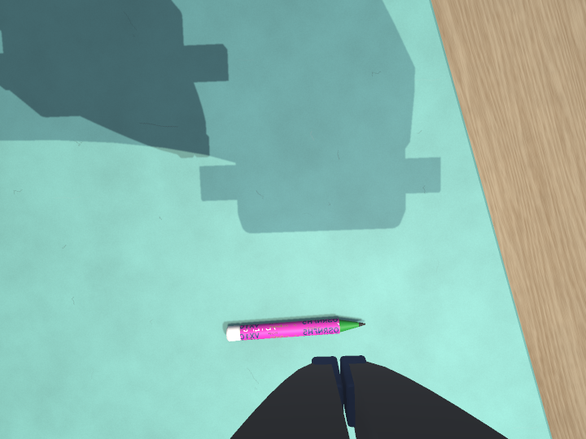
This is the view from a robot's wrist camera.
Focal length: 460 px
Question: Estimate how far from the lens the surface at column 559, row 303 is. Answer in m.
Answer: 1.284 meters

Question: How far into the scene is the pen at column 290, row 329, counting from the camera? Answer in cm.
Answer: 31.8 centimeters

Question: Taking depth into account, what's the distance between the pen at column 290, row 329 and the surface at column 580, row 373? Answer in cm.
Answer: 133.1 centimeters

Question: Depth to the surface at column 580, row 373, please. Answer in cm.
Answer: 130.6 centimeters

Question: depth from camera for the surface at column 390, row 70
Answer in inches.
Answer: 12.1 inches

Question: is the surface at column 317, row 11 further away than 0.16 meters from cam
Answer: Yep

